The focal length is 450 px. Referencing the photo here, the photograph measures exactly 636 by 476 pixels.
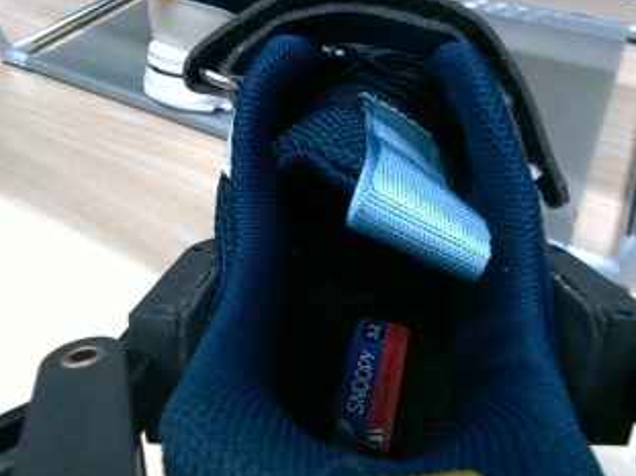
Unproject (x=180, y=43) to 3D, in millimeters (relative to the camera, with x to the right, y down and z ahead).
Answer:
(-87, -124, 286)

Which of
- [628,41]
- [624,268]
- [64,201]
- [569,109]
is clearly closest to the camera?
[624,268]

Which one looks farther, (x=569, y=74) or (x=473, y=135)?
(x=569, y=74)

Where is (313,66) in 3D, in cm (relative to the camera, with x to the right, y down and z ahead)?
(-0.1, -3.2, 8.4)

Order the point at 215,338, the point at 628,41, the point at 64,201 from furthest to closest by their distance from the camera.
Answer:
1. the point at 628,41
2. the point at 64,201
3. the point at 215,338

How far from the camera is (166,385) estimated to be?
0.072 metres

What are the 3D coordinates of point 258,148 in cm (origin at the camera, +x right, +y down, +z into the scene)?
(-1.0, -1.6, 7.8)

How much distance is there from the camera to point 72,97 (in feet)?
1.133

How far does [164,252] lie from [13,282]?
0.260ft

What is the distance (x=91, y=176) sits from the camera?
11.27 inches

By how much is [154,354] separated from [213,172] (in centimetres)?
22.3

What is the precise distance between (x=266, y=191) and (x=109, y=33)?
1.333ft

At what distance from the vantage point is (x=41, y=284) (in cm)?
23.6

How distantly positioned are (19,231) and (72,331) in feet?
0.279

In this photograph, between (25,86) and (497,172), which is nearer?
(497,172)

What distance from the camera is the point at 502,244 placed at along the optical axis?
73mm

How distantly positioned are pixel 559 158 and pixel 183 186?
0.233 m

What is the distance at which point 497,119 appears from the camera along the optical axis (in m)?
0.073

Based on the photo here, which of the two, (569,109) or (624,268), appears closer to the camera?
(624,268)

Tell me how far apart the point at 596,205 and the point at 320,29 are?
0.742 ft

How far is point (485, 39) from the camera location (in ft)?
0.259

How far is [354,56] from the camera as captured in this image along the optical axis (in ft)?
0.279

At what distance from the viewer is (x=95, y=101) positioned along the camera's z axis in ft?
1.114
